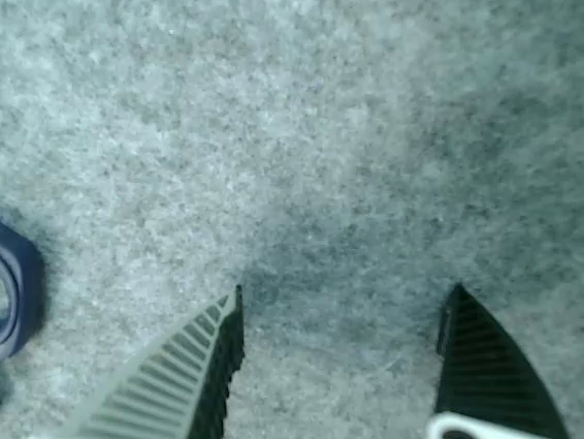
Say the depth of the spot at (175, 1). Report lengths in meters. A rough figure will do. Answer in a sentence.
The spot at (175, 1) sits 0.12 m from the camera.
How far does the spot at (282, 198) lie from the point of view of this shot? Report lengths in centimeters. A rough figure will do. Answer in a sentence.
The spot at (282, 198) is at a depth of 14 cm.
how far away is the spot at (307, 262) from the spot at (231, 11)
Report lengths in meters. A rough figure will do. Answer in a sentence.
As the crow flies, the spot at (231, 11) to the spot at (307, 262) is 0.07 m.
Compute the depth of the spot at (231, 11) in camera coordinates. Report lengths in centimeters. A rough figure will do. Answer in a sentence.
The camera sees the spot at (231, 11) at a depth of 12 cm.
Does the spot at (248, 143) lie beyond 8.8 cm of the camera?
Yes.
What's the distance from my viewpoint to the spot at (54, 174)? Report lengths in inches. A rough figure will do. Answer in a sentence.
In camera coordinates, the spot at (54, 174) has a depth of 5 in.
